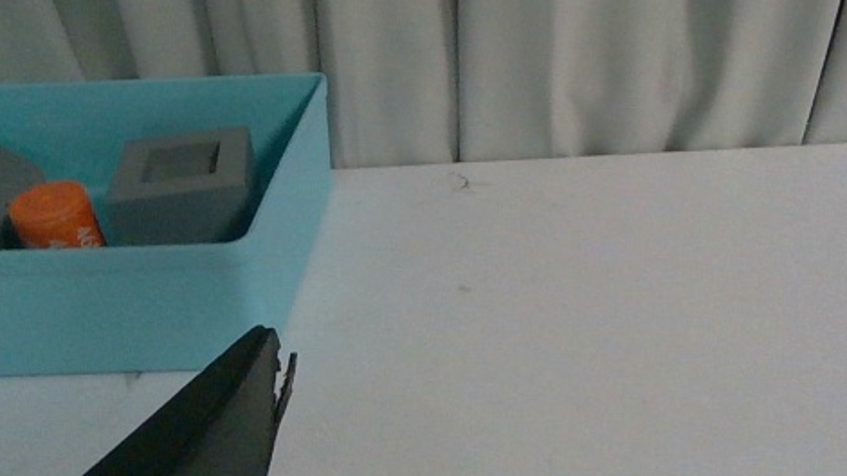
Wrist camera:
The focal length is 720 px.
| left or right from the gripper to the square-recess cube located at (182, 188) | left |
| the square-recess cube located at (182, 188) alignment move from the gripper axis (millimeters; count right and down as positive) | -210, 181 |
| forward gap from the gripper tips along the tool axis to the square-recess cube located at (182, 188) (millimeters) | 334 |
